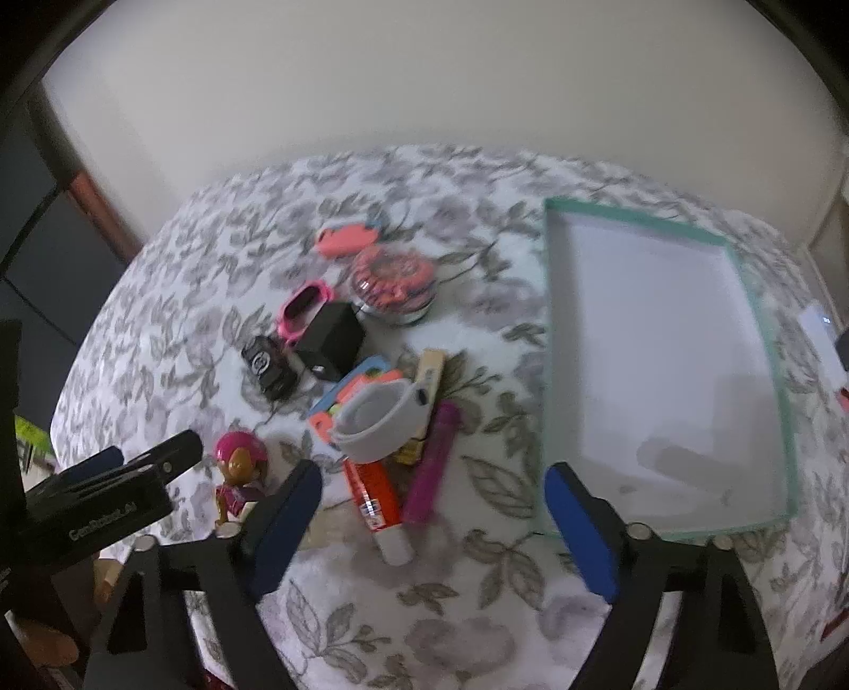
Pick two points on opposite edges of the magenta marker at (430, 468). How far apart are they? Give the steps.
True size ≈ 8.0 cm
Edge pixels: (413, 523), (452, 402)
Apparent size = √((452 − 413)² + (523 − 402)²) = 127 px
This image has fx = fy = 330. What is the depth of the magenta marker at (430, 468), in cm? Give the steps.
Depth = focal length × true size ÷ apparent size = 330 × 8.0 ÷ 127 = 20.8 cm
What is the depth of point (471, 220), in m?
0.314
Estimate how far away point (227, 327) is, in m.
0.301
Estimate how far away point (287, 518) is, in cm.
8.0
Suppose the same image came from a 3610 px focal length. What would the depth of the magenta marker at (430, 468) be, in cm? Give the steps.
Depth = focal length × true size ÷ apparent size = 3610 × 8.0 ÷ 127 = 227.4 cm
